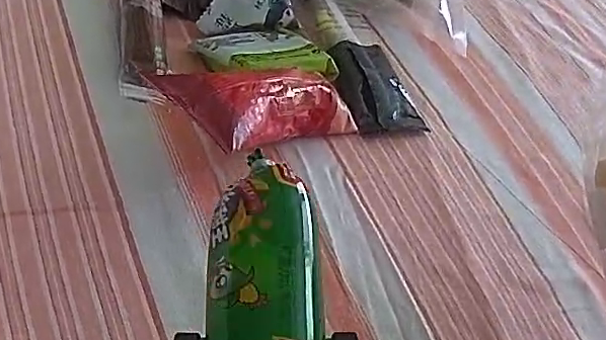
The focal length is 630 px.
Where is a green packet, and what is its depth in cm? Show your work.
Location: (240, 52)
Edge pixels: (192, 46), (329, 57)
Size in the image = √((329 - 192)² + (57 - 46)²) = 137 px
True size ≈ 6.9 cm
Distance from the camera = focal length · true size / size in the image = 630 · 6.9 / 137 = 31.7 cm
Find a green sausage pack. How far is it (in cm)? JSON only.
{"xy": [262, 326], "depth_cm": 11.2}
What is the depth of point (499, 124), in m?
0.36
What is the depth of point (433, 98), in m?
0.36
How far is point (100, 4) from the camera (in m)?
0.32
